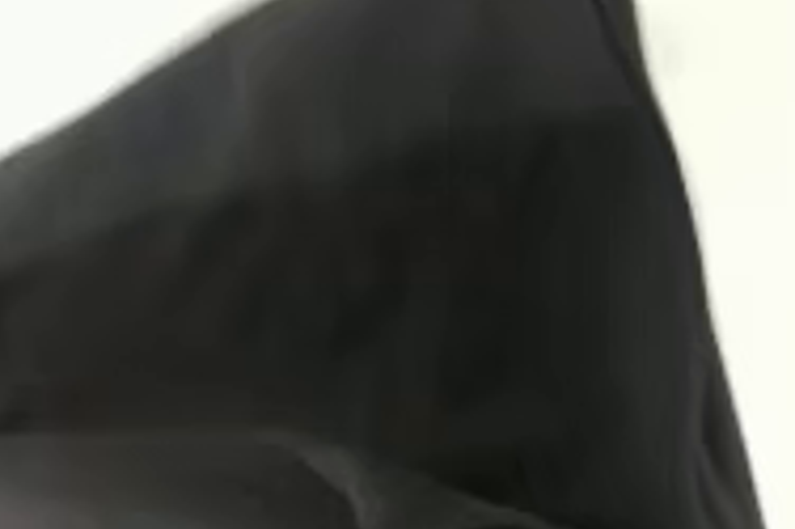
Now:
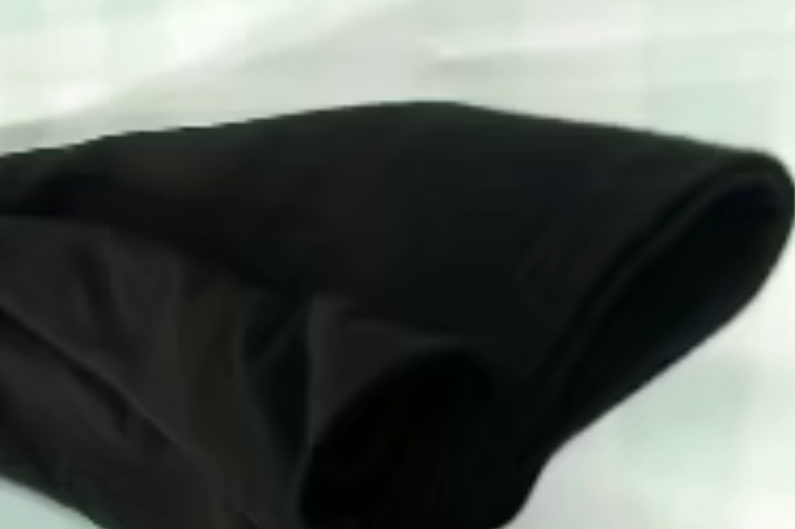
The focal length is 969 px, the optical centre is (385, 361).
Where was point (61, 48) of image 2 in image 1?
out of view
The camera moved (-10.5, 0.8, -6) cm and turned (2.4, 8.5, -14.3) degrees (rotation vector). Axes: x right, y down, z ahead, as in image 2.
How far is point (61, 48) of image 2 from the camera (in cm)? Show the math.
Same point in image 1: out of view, so can't triangulate
Estimated depth ≈ 42.1 cm
